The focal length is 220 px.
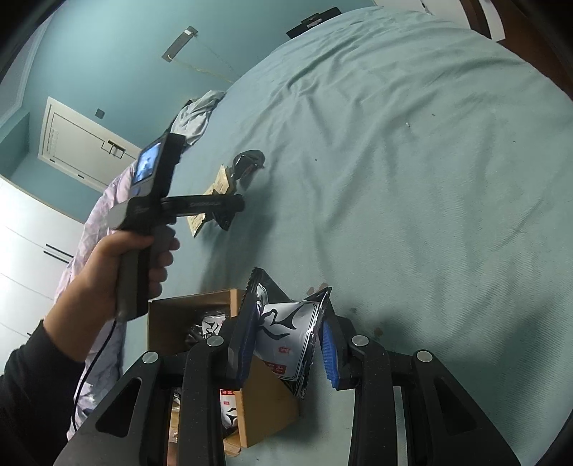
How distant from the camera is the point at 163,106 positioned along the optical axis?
4.677 feet

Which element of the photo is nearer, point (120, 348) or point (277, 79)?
point (277, 79)

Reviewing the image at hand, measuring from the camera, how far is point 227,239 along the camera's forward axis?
0.32 m

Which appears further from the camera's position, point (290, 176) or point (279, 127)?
point (279, 127)

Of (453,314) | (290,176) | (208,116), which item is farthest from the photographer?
(208,116)

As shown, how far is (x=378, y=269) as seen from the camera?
0.17 meters

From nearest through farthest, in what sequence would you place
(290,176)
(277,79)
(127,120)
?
(290,176)
(277,79)
(127,120)

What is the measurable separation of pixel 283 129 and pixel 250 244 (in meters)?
0.20

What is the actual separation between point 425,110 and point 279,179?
20.9cm

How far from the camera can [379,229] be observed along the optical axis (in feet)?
0.60

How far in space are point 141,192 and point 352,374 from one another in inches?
9.62

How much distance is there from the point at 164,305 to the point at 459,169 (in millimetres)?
369

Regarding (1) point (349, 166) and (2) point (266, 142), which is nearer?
(1) point (349, 166)

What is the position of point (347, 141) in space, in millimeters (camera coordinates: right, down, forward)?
(72, -121, 236)

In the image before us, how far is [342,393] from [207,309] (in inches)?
6.87

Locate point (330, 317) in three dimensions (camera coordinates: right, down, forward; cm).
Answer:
(1.9, 3.2, 9.1)

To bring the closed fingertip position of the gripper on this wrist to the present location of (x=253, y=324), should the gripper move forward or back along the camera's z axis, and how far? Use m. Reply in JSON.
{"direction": "back", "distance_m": 0.037}

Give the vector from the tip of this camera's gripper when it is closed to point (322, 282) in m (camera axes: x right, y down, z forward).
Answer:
(0.032, 0.000, 0.072)

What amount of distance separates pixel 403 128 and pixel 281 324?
9.00 inches

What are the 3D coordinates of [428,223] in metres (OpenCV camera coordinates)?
(0.116, -0.017, 0.154)

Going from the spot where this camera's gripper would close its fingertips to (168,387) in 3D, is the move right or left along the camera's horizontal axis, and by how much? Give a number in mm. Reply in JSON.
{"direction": "left", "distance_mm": 43}

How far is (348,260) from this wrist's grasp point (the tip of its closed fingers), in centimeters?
8.5

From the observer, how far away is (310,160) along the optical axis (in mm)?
264

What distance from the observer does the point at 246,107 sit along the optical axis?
1.618 feet

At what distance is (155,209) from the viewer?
19.5cm

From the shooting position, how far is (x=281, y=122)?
34.0 centimetres

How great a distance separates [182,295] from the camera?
0.35 meters
